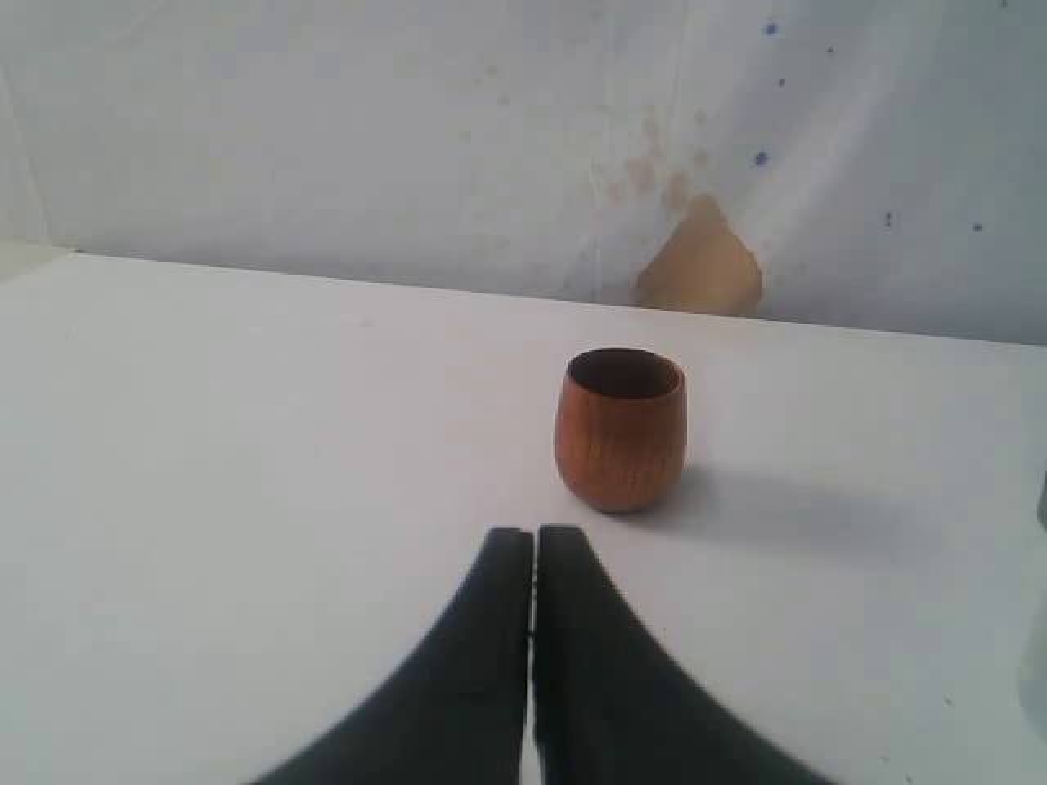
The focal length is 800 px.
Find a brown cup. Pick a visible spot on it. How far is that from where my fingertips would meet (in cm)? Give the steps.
Where the fingertips would meet: at (531, 571), depth ~ 12.0 cm
Brown cup: at (619, 440), depth ~ 42.6 cm
Forward = object depth - fingertip depth = 42.6 - 12.0 = 30.6 cm
Right of the fingertips ~ 5.0 cm
Down from the fingertips ~ 1.3 cm
Straight-line distance = sqrt(forward**2 + right**2 + down**2) = sqrt(30.6**2 + 5.0**2 + 1.3**2) = 31.0 cm
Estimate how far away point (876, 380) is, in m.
0.634
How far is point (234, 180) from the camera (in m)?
0.785
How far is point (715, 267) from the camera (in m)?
0.748
